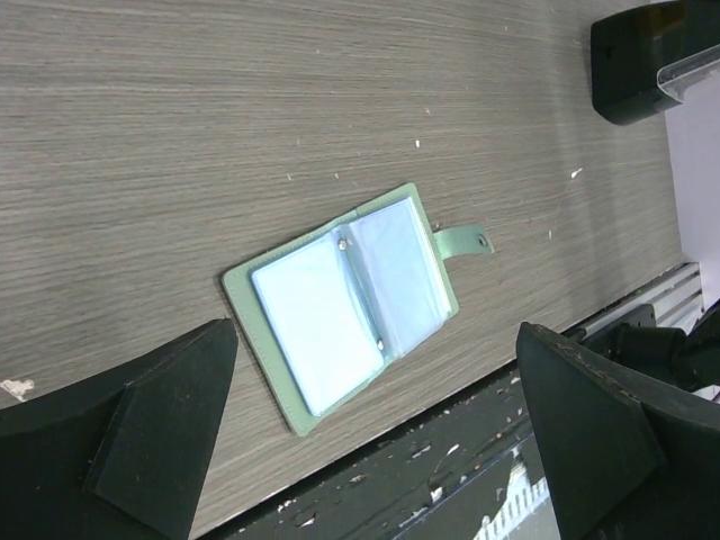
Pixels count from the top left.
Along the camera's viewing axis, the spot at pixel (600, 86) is 52.6 cm out.
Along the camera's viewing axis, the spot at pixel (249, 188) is 27.3 cm out.
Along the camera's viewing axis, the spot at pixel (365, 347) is 30.6 cm out.
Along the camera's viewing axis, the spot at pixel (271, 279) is 27.0 cm out.
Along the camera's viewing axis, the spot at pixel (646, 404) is 8.0 cm out.
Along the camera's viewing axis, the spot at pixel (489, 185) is 40.6 cm out.
